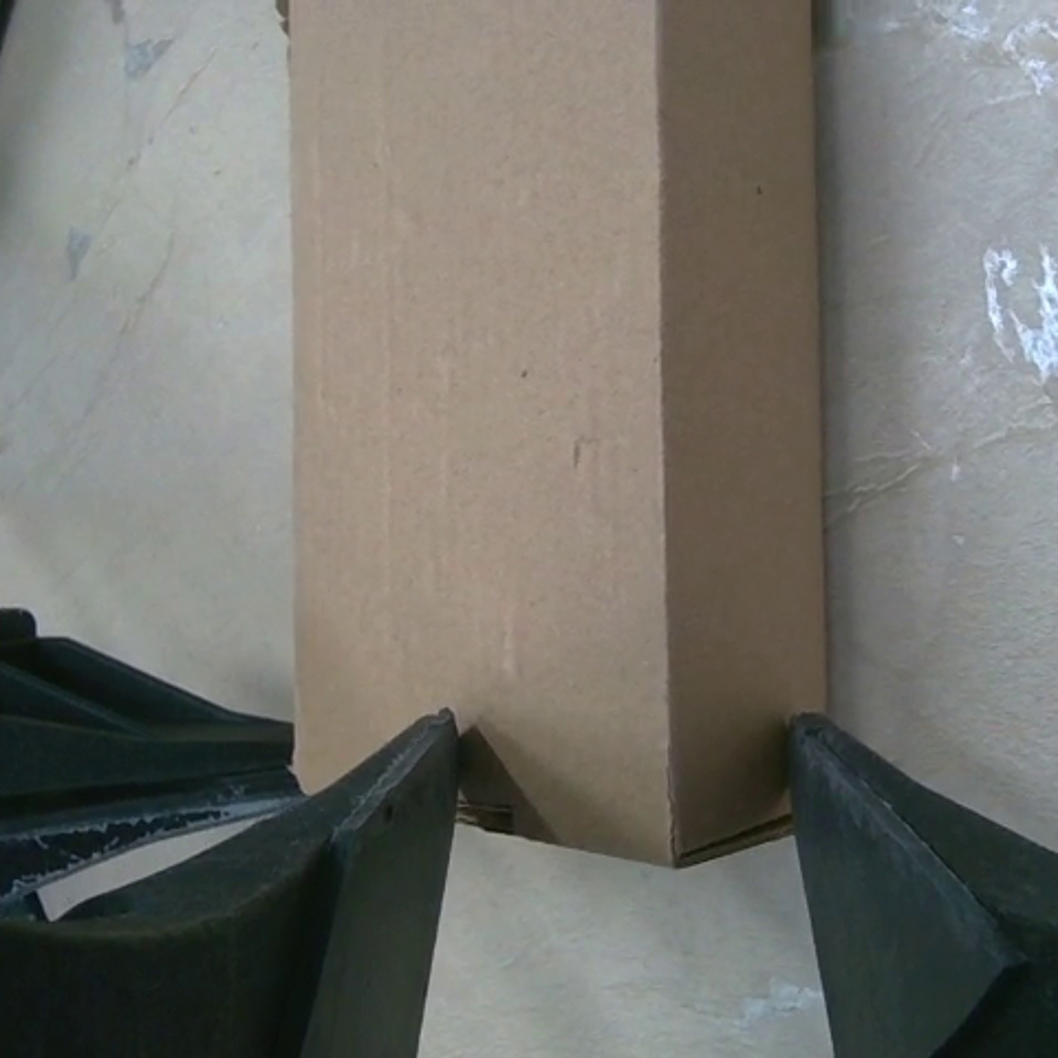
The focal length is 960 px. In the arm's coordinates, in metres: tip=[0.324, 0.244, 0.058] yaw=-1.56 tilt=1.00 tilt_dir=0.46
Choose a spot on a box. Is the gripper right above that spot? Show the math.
Box: at (545, 397)
Going straight down, the gripper lands at: (625, 711)
Gap right in the picture ≈ -0.006 m
Gap up in the picture ≈ 0.048 m
Picture right, in the arm's axes = (cos(yaw), sin(yaw)) = (cos(-1.56), sin(-1.56)) = (0.011, -1.000)
Picture up, in the arm's axes = (-sin(yaw), cos(yaw)) = (1.000, 0.011)
Move = gap right × picture right + gap up × picture up = -0.006 × (0.011, -1.000) + 0.048 × (1.000, 0.011) = (0.048, 0.007) m
Target = tip + move = (0.324, 0.244) + (0.048, 0.007) = (0.372, 0.251) m
Length of the move = √(0.048² + 0.007²) = 0.049 m
Lined up (within 0.02 m)? 0.049 ≥ 0.02, so no
